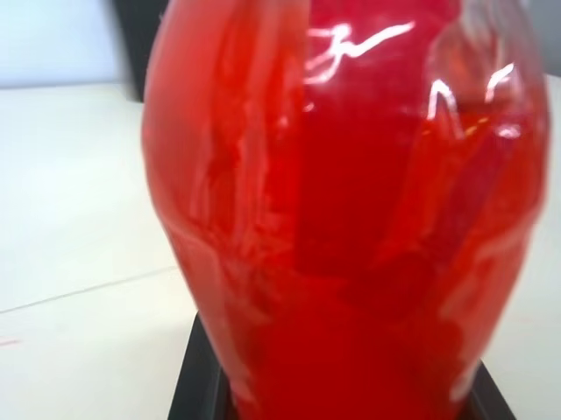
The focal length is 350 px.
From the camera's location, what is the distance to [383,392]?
0.08m

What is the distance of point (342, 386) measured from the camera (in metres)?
0.08

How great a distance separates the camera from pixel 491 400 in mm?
70

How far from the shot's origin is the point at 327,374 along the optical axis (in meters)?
0.09
